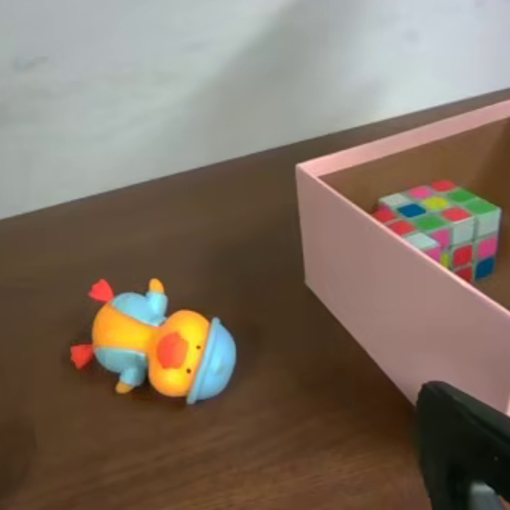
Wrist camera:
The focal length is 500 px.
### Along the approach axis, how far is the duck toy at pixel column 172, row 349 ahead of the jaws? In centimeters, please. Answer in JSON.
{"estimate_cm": 16.2}

